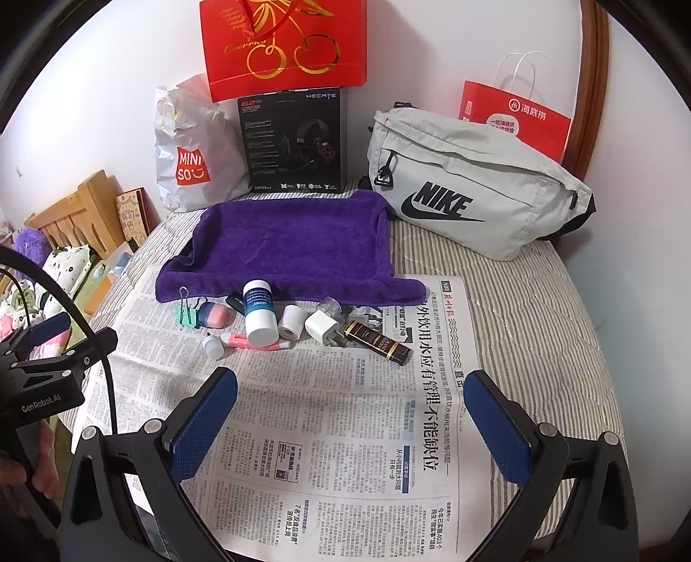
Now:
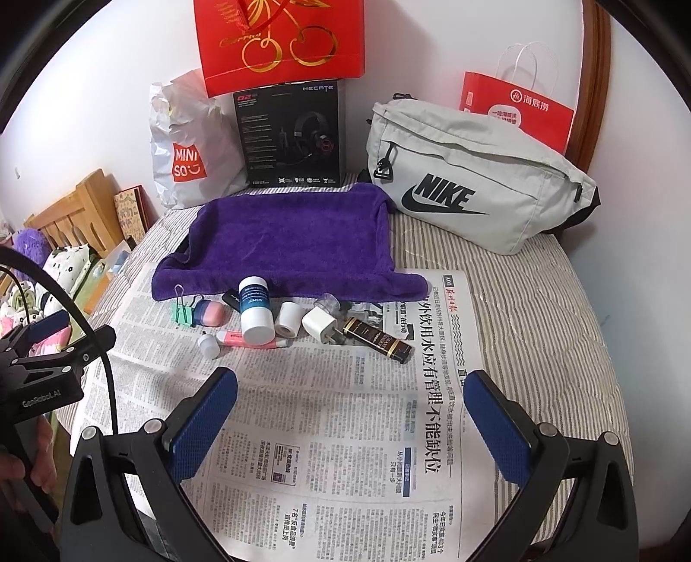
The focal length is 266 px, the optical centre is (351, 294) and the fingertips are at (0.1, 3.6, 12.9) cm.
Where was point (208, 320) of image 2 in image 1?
[212, 322]
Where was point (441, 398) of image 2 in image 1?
[439, 399]
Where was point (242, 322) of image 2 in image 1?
[246, 324]
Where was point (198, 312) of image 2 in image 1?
[202, 314]
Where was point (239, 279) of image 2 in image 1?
[243, 283]
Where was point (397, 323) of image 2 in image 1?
[396, 327]
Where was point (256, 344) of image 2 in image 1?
[259, 345]
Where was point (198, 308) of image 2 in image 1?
[202, 310]
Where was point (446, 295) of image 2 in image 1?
[443, 300]
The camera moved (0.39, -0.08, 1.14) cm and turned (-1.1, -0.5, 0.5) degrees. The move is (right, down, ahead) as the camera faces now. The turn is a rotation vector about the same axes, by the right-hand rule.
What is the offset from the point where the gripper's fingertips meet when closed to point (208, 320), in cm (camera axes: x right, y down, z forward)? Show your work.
Same point in image 1: (212, 322)
Lens distortion: too large to triangulate
Depth ≈ 30.1 cm
Right of the camera ≈ -18.0 cm
Down from the camera ≈ 3.4 cm
Offset = (right, down, depth) − fingertips = (-18.0, 3.4, 30.1) − (0.1, 3.6, 12.9) = (-18.1, -0.2, 17.2) cm
Between the fingers? no
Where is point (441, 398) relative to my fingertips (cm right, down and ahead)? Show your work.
Same point in image 1: (439, 399)
Lens distortion: small
With the camera's turn undone = (439, 399) rotated by (1.1, 0.5, -0.5) degrees = (442, 393)
Shift in y = 393 − 398 = -5 px, too small to triangulate
Depth ≈ 24.1 cm
Right of the camera ≈ 9.0 cm
Down from the camera ≈ 10.4 cm
Offset = (right, down, depth) − fingertips = (9.0, 10.4, 24.1) − (0.1, 3.6, 12.9) = (8.9, 6.8, 11.2) cm
Between the fingers? no
